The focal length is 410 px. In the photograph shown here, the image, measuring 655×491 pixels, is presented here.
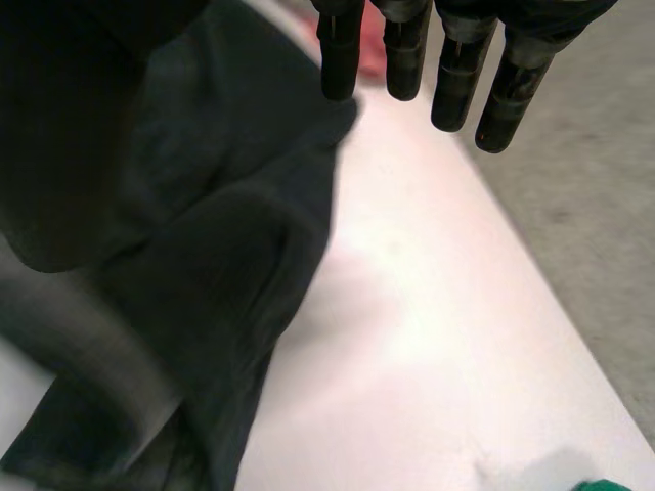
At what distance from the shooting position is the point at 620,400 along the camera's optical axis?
59.1cm

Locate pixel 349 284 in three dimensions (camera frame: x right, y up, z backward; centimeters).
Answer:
(2.3, -3.9, -36.8)

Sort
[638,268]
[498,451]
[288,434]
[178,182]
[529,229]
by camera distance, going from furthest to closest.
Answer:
[529,229], [638,268], [498,451], [178,182], [288,434]

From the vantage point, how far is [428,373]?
0.37 metres

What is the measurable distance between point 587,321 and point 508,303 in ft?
0.62

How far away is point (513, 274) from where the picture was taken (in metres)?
0.59

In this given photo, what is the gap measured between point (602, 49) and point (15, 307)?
2.418 feet

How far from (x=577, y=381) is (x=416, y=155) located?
1.244ft

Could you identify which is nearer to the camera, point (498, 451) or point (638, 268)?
point (498, 451)

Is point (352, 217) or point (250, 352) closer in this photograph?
point (250, 352)

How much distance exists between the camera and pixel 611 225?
584 mm

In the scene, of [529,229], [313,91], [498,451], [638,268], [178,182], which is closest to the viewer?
[178,182]

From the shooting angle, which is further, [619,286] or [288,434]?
[619,286]

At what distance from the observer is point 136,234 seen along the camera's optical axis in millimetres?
261

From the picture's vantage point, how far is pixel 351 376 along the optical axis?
31.6cm

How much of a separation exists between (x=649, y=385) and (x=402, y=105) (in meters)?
0.55

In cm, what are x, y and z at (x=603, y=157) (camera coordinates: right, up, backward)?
(40.8, 12.5, -58.4)

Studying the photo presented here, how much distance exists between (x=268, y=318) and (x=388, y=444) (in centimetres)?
13.4

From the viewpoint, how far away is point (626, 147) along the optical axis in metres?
0.56

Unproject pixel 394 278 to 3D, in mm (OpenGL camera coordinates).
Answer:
(72, -37, -411)

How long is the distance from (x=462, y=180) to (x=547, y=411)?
0.36m

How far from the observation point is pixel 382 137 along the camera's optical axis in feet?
1.82

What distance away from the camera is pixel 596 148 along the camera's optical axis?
23.19 inches
